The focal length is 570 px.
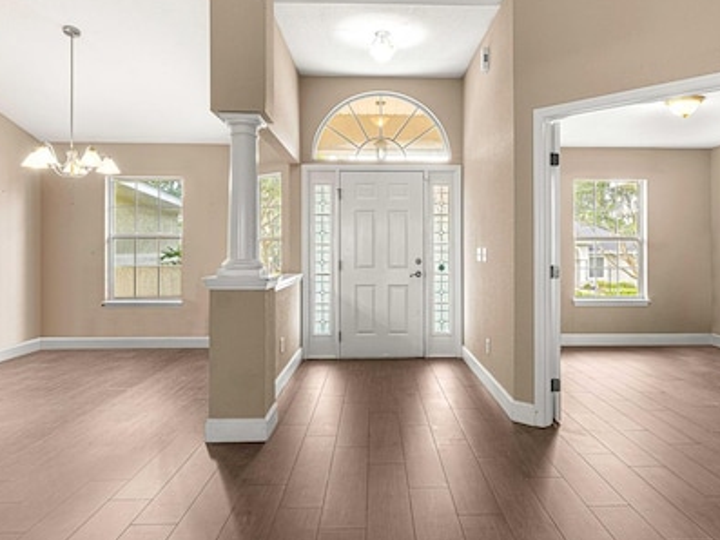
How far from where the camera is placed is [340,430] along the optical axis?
3.94 meters

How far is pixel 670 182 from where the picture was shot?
720cm

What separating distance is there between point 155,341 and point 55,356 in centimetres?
108

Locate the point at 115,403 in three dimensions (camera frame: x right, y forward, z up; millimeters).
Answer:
(-1967, 4815, -1068)

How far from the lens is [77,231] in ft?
24.0

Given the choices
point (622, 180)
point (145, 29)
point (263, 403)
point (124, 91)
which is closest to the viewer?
point (263, 403)

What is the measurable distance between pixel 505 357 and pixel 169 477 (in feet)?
8.19

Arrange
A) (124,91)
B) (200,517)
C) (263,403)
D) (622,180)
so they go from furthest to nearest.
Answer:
1. (622,180)
2. (124,91)
3. (263,403)
4. (200,517)

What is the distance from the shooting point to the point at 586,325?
7292 mm

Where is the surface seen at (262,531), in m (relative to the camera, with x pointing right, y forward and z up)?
(-0.42, 2.56, -1.13)

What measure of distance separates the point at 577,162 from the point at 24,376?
6810 millimetres

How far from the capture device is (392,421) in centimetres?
411

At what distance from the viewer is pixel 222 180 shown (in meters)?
7.30

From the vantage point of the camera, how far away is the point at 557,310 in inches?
156

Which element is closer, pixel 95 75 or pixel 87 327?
pixel 95 75

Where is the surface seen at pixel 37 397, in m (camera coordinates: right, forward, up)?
(-2.70, 5.05, -1.06)

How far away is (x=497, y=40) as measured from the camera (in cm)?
454

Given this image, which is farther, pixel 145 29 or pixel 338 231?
pixel 338 231

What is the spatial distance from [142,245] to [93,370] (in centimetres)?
189

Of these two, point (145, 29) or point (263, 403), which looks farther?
point (145, 29)

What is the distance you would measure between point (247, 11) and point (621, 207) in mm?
5648

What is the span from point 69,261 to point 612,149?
7.06m

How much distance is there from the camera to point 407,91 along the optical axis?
6440 millimetres
